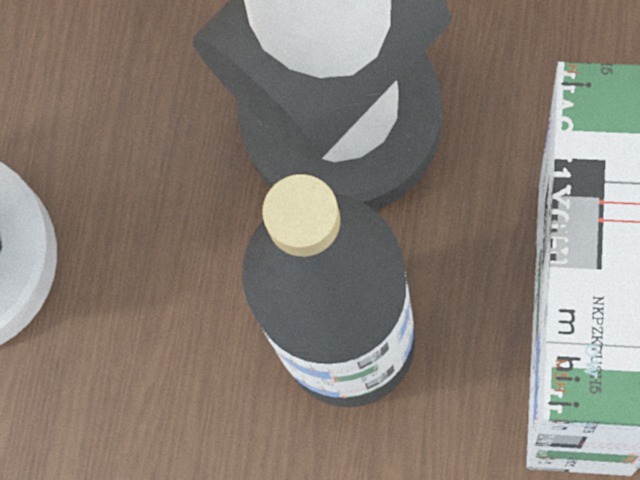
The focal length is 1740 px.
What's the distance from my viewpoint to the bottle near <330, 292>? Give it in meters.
The camera is 0.767 m from the bottle near <330, 292>.

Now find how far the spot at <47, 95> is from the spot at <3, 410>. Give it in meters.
Around 0.190 m.

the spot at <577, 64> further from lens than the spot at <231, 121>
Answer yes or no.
No

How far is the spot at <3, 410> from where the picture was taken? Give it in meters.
It's roughly 1.000 m from the lens.

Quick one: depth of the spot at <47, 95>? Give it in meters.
Maybe 1.043 m.

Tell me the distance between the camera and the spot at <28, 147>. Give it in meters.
1.036 m from the camera.

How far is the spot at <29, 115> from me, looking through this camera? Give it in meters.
1.041 m from the camera.

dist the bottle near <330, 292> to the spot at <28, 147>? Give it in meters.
Looks like 0.332 m.

